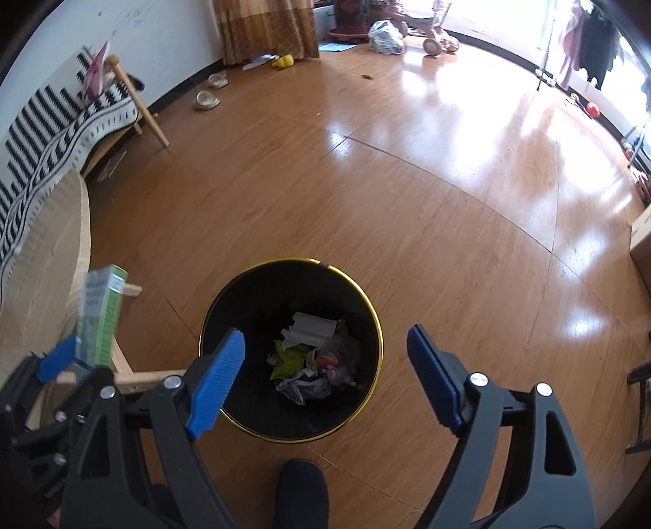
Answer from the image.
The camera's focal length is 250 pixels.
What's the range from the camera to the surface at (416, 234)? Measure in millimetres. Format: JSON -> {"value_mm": 613}
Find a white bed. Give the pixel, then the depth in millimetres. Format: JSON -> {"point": null, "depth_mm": null}
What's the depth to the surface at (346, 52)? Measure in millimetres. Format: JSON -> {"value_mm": 1256}
